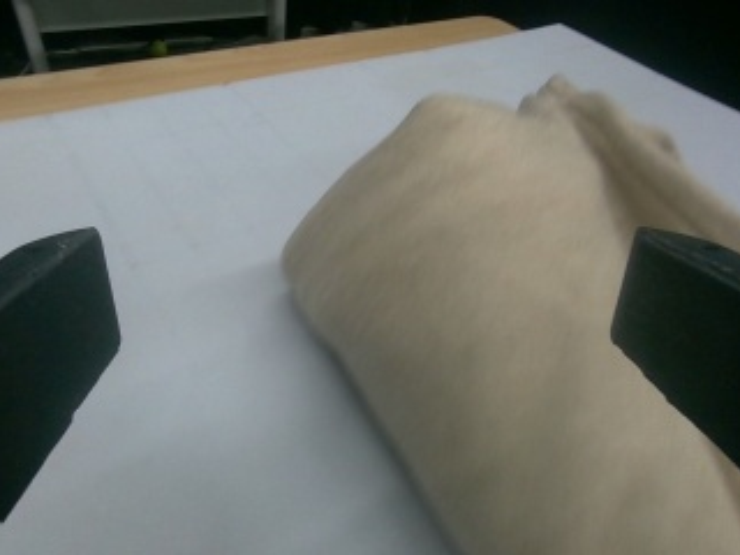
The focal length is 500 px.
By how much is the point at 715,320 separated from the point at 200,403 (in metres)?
0.158

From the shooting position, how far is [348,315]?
0.172 m

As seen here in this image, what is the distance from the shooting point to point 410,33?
0.537 meters

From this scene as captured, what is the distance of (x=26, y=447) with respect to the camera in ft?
0.205

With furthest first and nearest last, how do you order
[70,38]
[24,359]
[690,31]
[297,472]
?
[70,38] → [690,31] → [297,472] → [24,359]

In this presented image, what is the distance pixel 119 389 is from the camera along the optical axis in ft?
0.587

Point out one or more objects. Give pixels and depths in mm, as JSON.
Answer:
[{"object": "cloth", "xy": [496, 322], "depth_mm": 146}]

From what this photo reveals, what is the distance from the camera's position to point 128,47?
1.747m

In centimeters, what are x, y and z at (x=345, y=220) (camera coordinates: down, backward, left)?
(-2.0, -17.4, 0.9)

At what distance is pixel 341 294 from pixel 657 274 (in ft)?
0.352

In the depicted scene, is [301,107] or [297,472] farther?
[301,107]

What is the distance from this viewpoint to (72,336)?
7.2 cm

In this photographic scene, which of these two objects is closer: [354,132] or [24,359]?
[24,359]

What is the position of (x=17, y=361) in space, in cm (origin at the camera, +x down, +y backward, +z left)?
(1.1, -6.1, 4.5)

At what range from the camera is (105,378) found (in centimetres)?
18.1

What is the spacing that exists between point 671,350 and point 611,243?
88 mm

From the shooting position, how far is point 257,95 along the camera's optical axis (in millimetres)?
355

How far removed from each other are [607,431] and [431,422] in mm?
47
